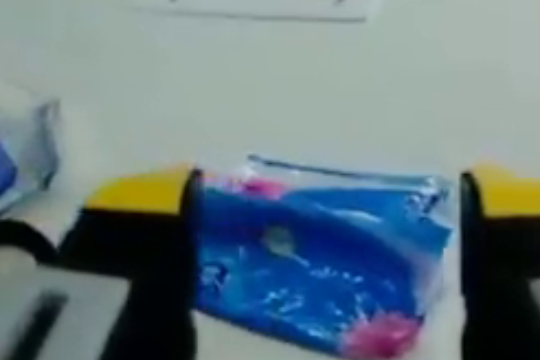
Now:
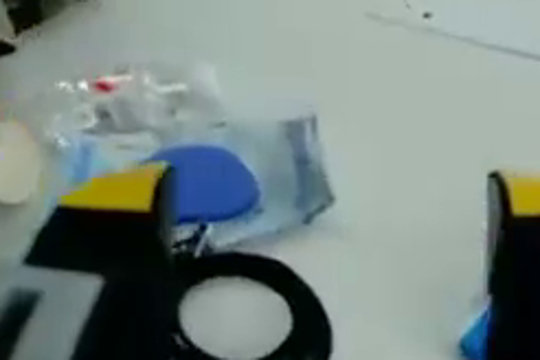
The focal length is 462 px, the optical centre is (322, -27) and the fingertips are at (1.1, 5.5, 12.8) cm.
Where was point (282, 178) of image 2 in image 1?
[31, 155]
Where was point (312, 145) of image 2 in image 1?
[53, 124]
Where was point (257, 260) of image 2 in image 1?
[13, 225]
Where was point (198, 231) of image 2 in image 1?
out of view
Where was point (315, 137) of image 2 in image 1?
[56, 117]
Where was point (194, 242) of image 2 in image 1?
out of view
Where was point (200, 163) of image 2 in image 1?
out of view
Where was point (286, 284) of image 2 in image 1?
[47, 249]
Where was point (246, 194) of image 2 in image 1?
[3, 173]
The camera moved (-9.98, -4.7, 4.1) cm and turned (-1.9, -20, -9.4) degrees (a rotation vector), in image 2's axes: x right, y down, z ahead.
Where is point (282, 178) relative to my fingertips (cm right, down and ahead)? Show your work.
In image 1: (31, 155)
Lens distortion: too large to triangulate
Depth ≈ 30.2 cm
Right of the camera ≈ -2.8 cm
Down from the camera ≈ 14.5 cm
From the fingertips = (right, down, depth) − fingertips = (-2.8, 14.5, 30.2) − (1.1, 5.5, 12.8) = (-3.9, 9.0, 17.4) cm
Would closing now pinch that exact spot? no
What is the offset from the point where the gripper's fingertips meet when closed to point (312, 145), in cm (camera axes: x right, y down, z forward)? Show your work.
In image 1: (53, 124)
Lens distortion: too large to triangulate
Depth ≈ 31.5 cm
Right of the camera ≈ -0.7 cm
Down from the camera ≈ 12.4 cm
From the fingertips = (right, down, depth) − fingertips = (-0.7, 12.4, 31.5) − (1.1, 5.5, 12.8) = (-1.8, 6.9, 18.7) cm
Would closing now pinch that exact spot? no
